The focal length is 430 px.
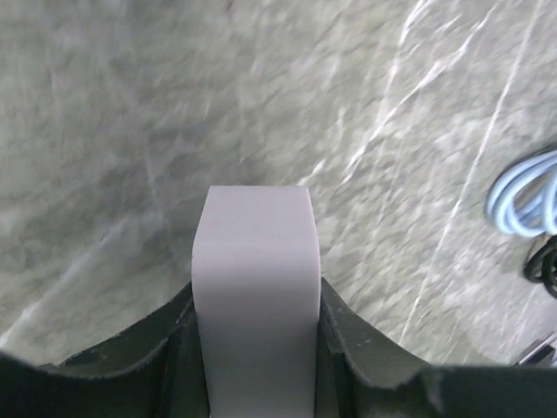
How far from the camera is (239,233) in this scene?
0.11m

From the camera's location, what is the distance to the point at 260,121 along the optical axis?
0.17m

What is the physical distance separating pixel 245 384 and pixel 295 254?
42 mm

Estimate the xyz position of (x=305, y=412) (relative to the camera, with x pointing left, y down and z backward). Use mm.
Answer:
(-8, 60, -122)

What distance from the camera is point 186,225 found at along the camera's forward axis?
167mm

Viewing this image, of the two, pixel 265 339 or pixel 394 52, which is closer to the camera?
pixel 265 339

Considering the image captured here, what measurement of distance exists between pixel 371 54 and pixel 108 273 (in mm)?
143

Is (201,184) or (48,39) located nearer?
(48,39)

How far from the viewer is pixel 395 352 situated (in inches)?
3.15

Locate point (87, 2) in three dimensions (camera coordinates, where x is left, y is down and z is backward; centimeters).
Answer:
(5.4, -5.9, -12.4)

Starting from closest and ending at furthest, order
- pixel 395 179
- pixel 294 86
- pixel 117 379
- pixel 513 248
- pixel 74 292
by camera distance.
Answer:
pixel 117 379, pixel 74 292, pixel 294 86, pixel 395 179, pixel 513 248

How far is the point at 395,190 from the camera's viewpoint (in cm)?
23.6

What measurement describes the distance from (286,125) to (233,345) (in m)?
0.10

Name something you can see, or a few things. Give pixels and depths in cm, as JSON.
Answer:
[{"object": "white socket", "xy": [256, 283], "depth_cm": 10.1}]

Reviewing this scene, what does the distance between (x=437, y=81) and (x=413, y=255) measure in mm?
107

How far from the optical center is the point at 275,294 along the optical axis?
0.336 feet

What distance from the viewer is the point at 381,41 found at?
0.19m

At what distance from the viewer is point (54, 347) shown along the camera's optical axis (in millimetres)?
152
